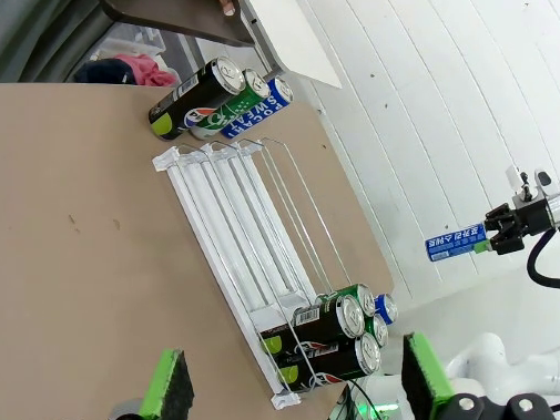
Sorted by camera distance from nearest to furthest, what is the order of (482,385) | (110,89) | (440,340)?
(110,89)
(482,385)
(440,340)

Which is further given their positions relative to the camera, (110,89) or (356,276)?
(356,276)

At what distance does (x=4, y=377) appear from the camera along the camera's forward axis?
254mm

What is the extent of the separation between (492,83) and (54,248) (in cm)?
199.2

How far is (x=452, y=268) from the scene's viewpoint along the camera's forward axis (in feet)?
6.476

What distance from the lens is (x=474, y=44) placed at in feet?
5.678

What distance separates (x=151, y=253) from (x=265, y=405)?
25.2cm

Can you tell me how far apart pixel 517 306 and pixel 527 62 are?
4.142 feet

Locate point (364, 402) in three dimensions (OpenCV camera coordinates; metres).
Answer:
(0.217, 0.508, 0.957)

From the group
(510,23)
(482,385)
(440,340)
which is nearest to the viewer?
(482,385)

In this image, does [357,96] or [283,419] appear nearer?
[283,419]

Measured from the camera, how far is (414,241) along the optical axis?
205.2 cm

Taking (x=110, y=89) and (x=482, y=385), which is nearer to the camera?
(x=110, y=89)

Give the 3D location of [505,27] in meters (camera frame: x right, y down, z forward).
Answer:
(1.103, -0.931, 1.639)

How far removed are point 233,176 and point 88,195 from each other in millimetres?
275

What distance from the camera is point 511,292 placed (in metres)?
1.817

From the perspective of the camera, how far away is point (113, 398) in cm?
33.2

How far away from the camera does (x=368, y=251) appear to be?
41.22 inches

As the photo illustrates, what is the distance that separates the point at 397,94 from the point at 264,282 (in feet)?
5.414

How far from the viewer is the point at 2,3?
19.74 inches

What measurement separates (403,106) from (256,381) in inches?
69.45

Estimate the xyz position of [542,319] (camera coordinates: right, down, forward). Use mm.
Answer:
(1383, 574, 1747)

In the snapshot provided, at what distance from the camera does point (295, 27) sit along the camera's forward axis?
137.9 centimetres
